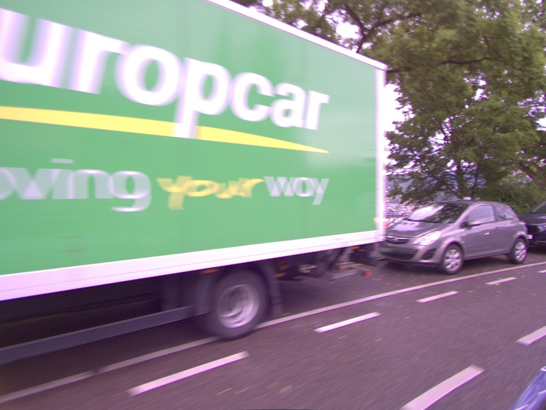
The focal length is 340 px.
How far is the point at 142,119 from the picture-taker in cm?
286

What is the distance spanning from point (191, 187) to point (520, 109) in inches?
516

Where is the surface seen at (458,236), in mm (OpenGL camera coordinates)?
(3787, -618, -6840)

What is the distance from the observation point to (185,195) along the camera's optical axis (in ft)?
10.1

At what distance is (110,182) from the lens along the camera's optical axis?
2.72 m

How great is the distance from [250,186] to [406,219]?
5415mm

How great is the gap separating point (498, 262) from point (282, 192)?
267 inches

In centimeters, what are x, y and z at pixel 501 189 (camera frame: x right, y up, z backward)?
(1080, 72, -1578)

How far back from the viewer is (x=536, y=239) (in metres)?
9.60

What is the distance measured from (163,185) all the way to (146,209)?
9.9 inches

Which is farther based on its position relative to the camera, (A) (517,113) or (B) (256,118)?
(A) (517,113)

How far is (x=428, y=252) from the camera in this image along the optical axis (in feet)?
22.2

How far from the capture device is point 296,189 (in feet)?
12.8

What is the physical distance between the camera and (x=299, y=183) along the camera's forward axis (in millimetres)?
3926

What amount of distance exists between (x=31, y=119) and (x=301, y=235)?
107 inches

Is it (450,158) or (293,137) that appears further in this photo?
(450,158)

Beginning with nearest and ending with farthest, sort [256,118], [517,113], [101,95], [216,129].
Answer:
[101,95] < [216,129] < [256,118] < [517,113]

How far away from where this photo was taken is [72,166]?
255 centimetres

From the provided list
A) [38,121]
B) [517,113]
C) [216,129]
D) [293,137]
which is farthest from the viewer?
[517,113]

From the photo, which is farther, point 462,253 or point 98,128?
point 462,253

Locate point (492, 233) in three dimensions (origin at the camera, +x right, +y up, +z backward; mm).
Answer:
(4831, -604, -7347)

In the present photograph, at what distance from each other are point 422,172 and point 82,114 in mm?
16880

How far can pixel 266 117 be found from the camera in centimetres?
364
